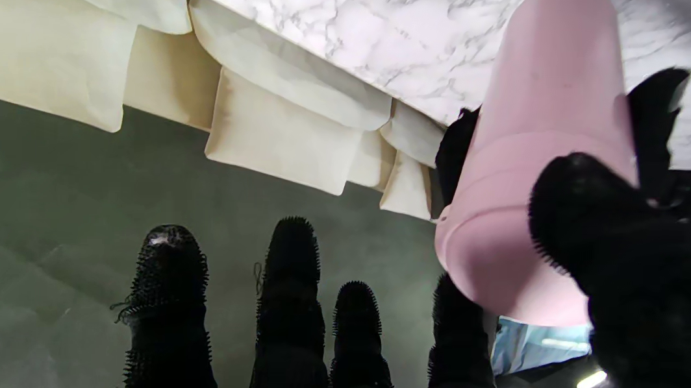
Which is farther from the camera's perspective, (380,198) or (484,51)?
(380,198)

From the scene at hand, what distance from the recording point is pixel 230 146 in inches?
23.81

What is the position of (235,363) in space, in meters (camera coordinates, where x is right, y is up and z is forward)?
(-0.197, -0.304, 0.627)

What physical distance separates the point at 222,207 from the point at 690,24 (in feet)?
2.035

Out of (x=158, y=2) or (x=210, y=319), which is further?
(x=210, y=319)

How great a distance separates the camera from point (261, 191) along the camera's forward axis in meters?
0.656

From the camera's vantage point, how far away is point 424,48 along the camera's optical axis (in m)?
0.448

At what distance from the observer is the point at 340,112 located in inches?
28.90

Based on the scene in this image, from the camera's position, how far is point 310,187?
734 millimetres

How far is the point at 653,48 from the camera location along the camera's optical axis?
1.162ft

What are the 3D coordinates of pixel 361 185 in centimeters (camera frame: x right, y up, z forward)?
(3.8, 1.9, 83.2)

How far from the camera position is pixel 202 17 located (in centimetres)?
54.4

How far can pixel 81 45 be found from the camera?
0.453 m

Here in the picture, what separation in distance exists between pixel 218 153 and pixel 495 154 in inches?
21.30

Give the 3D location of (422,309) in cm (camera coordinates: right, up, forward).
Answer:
(23.6, -35.5, 105.9)

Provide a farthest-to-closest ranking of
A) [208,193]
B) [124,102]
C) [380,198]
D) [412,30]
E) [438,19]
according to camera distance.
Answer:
[380,198] > [208,193] > [124,102] > [412,30] > [438,19]

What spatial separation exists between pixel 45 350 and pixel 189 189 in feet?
0.869

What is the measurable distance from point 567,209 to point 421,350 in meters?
1.126

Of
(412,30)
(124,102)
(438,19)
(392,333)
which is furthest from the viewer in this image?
(392,333)

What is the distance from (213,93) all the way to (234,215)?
0.202 meters

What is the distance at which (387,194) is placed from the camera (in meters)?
0.870

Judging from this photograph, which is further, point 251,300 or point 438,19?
point 251,300

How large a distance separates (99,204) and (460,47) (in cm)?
49.4
